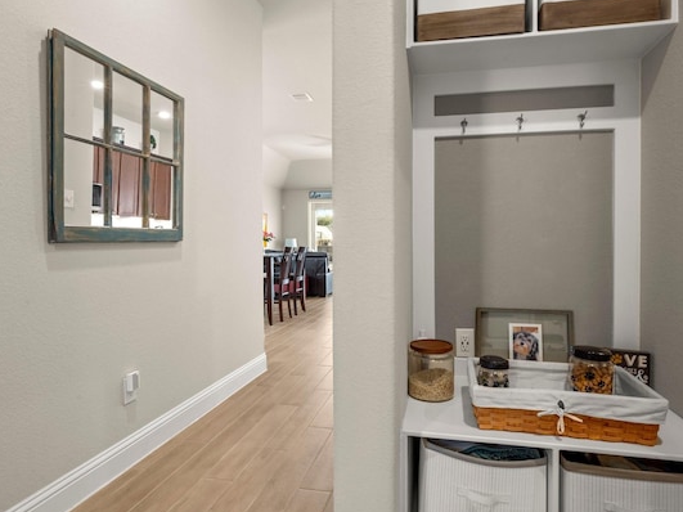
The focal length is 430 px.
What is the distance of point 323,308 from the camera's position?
7300mm

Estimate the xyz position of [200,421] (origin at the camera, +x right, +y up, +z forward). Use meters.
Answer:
(-0.86, -1.01, 2.70)

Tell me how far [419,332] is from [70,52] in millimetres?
1761

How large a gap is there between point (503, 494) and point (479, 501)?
0.06 m

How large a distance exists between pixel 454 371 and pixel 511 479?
0.47 meters

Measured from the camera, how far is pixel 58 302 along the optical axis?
1762 millimetres

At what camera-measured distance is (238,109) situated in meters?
3.22

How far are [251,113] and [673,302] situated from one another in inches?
119

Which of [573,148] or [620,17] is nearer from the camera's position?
[620,17]

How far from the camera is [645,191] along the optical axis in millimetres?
1362

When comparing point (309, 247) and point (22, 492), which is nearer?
point (22, 492)

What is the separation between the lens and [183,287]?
8.54 feet

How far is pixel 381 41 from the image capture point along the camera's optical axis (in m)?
1.08

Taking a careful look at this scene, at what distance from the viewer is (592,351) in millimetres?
1228

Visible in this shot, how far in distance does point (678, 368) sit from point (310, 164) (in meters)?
10.3

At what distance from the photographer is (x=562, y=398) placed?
1.11m

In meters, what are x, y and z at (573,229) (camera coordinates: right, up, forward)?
(0.80, 0.09, 1.47)

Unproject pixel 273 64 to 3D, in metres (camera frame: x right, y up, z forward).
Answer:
(-0.75, 2.11, 4.80)

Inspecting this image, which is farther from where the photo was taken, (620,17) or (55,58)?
(55,58)

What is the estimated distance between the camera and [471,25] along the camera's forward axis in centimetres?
133

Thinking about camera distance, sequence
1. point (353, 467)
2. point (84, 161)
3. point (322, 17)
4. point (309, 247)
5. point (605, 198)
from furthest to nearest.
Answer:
point (309, 247) > point (322, 17) > point (84, 161) > point (605, 198) > point (353, 467)

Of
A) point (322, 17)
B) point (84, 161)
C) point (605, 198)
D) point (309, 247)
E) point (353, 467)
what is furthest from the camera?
point (309, 247)

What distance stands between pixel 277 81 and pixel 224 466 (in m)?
4.50
